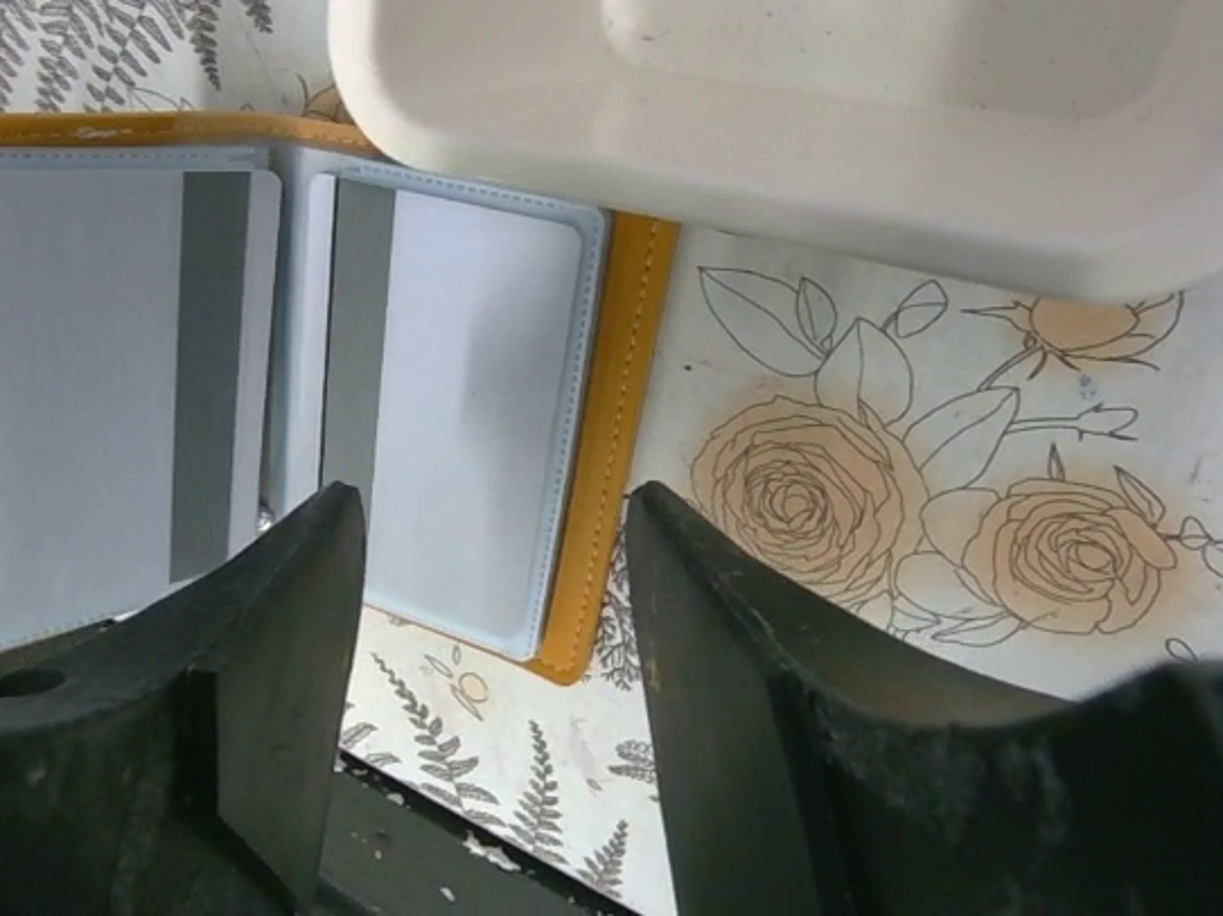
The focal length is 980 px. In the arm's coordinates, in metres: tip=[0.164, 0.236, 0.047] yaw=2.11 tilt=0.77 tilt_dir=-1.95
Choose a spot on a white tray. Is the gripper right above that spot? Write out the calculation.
White tray: pixel (944, 53)
Spot straight below the gripper: (592, 440)
Error right in the picture ≈ 0.052 m
Error up in the picture ≈ 0.065 m
Picture right, in the arm's axes = (cos(yaw), sin(yaw)) = (cos(2.11), sin(2.11)) = (-0.513, 0.858)
Picture up, in the arm's axes = (-sin(yaw), cos(yaw)) = (-0.858, -0.513)
Move = error right × picture right + error up × picture up = 0.052 × (-0.513, 0.858) + 0.065 × (-0.858, -0.513) = (-0.082, 0.011) m
Target = tip + move = (0.164, 0.236) + (-0.082, 0.011) = (0.082, 0.247) m
Length of the move = √((-0.082)² + 0.011²) = 0.083 m
Lined up (within 0.02 m)? 0.083 ≥ 0.02, so no
